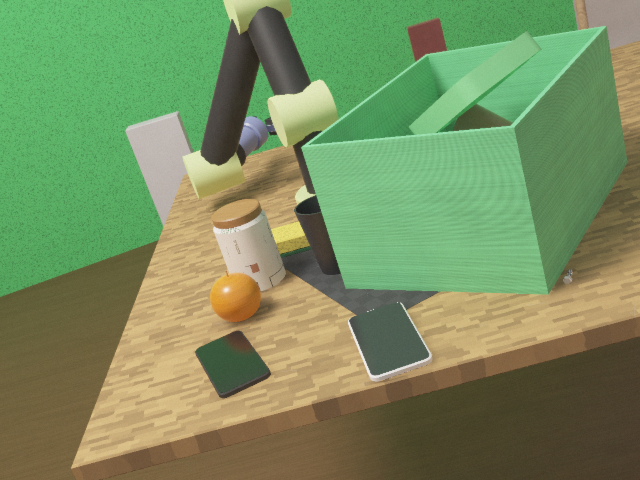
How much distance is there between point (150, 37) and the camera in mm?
3657

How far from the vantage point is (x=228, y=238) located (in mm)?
1212

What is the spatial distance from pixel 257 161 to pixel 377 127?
699 mm

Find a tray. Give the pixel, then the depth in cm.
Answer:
(476,85), 109.1 cm

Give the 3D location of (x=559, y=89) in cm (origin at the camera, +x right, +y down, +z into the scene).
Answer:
(30.5, -19.2, 104.5)

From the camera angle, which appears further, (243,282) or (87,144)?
(87,144)

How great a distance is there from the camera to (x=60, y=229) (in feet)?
12.635

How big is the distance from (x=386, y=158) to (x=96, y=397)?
1.988m

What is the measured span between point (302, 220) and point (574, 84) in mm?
420

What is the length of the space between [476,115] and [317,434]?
1187 millimetres

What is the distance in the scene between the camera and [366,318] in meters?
1.068

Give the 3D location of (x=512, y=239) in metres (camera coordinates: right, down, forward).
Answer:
(0.234, -0.001, 0.996)

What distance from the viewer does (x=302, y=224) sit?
120.6 cm

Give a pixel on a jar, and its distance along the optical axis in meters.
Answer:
[248,242], 1.213 meters

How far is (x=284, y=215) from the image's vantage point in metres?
1.528

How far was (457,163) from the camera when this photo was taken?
984 mm

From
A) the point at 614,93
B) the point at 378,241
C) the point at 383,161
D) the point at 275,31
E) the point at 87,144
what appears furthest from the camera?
the point at 87,144

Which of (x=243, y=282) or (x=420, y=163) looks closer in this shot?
(x=420, y=163)

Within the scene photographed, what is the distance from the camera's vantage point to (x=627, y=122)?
1.450m
